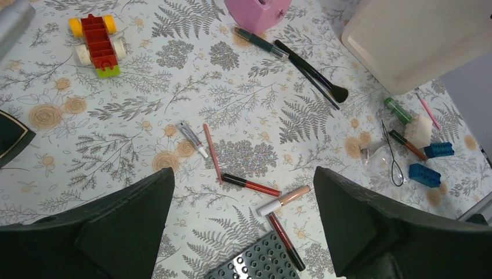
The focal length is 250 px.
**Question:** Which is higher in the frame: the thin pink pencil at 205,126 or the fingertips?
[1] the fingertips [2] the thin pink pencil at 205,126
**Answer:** [2] the thin pink pencil at 205,126

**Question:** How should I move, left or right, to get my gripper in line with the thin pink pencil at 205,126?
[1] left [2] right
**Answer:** [1] left

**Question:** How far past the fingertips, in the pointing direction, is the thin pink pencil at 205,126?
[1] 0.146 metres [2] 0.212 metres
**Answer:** [2] 0.212 metres

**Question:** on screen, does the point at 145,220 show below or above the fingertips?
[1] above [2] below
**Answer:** [2] below

